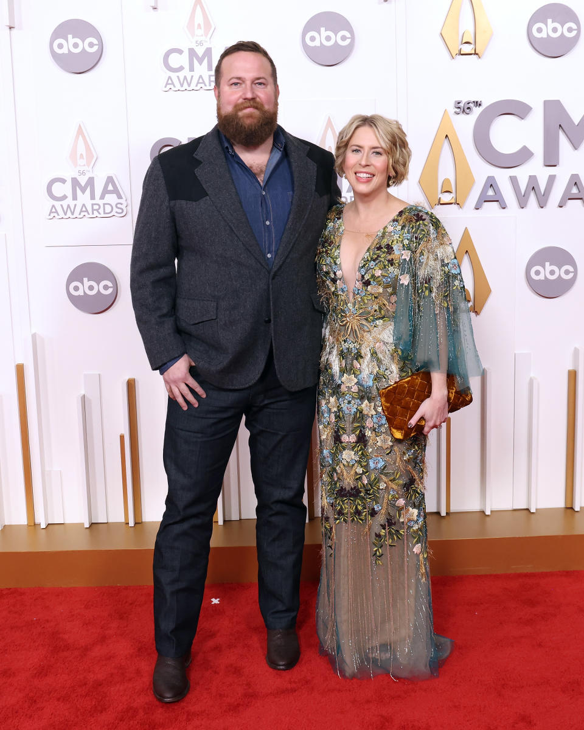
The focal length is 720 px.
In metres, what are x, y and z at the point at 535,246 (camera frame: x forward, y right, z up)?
(2.86, 0.97, 0.47)

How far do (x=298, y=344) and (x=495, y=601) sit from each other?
3.99 feet

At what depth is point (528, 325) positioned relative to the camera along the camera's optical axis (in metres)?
2.92

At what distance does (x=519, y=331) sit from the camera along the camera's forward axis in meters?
2.92

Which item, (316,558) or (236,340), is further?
(316,558)

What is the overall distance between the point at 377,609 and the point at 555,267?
1.57 meters

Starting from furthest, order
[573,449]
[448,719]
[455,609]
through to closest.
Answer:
[573,449] > [455,609] > [448,719]

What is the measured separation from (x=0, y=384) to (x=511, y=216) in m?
2.15

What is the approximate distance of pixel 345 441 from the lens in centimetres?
205

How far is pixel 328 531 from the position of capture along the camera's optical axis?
83.9 inches

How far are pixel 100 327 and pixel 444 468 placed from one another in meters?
1.50

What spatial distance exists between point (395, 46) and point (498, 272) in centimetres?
96

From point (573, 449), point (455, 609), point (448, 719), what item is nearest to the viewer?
point (448, 719)

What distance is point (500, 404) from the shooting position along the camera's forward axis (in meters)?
2.96

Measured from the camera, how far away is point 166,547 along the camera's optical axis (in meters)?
2.05

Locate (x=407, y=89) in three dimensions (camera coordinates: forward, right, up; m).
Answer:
(2.75, 0.44, 1.06)

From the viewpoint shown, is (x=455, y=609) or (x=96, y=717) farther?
(x=455, y=609)

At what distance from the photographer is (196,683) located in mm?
2070

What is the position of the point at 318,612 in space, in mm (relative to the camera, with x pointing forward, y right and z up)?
(2219, 82, -765)

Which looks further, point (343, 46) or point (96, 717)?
point (343, 46)

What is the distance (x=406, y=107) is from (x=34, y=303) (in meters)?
1.65

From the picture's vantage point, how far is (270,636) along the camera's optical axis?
2186mm

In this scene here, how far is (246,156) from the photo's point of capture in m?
2.05
